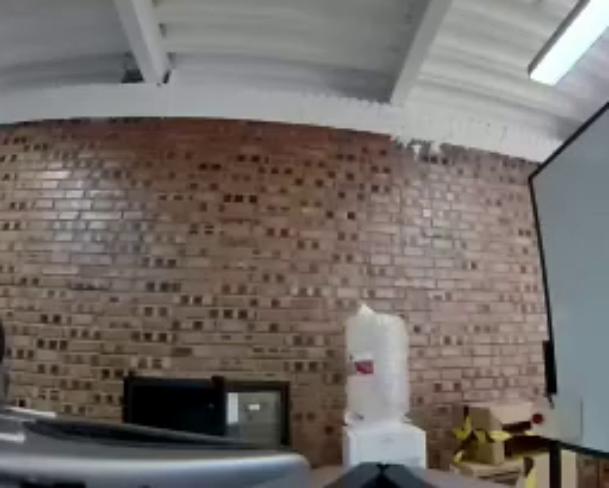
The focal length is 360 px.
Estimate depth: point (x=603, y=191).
71.4 cm
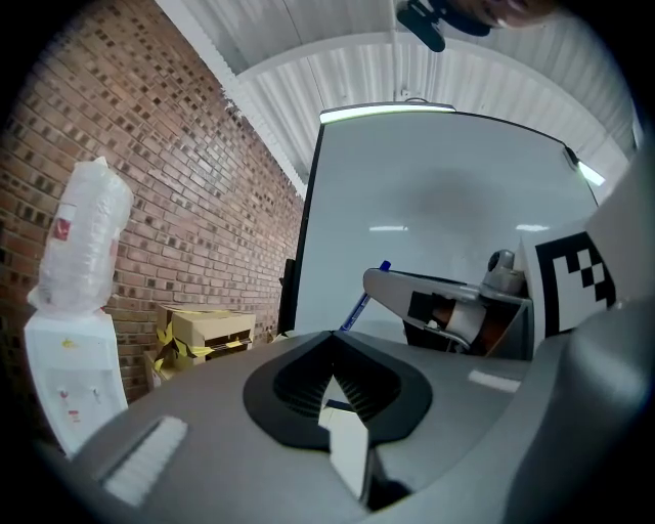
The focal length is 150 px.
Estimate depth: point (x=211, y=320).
47.7 cm
